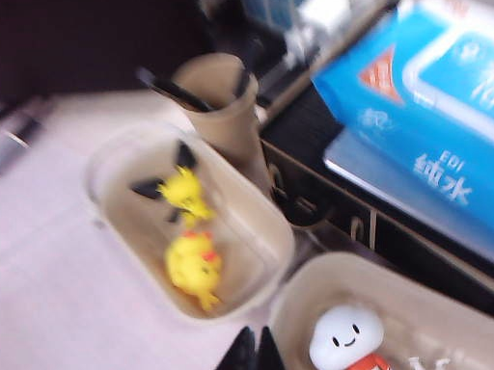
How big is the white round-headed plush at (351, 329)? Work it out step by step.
Physical span: about 5.8 cm
Edge pixels: (310, 357), (376, 314)
Apparent span = sqrt((376 - 310)^2 + (357 - 314)^2) = 79 px
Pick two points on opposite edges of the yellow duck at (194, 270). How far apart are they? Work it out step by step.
Physical span: about 4.4 cm
Edge pixels: (167, 269), (220, 272)
Apparent span = sqrt((220 - 167)^2 + (272 - 269)^2) = 53 px
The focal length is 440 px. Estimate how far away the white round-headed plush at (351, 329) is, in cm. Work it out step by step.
Distance = focal length * physical span / apparent span = 440 * 5.8 / 79 = 32.3 cm
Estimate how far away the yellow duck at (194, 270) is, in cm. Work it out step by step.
Distance = focal length * physical span / apparent span = 440 * 4.4 / 53 = 36.5 cm
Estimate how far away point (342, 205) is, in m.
0.324
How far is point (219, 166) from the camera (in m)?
0.407
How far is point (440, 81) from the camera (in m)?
0.277
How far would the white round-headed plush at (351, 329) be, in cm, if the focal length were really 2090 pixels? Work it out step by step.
Distance = focal length * physical span / apparent span = 2090 * 5.8 / 79 = 153.4 cm
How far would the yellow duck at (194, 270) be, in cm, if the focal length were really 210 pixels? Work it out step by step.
Distance = focal length * physical span / apparent span = 210 * 4.4 / 53 = 17.4 cm
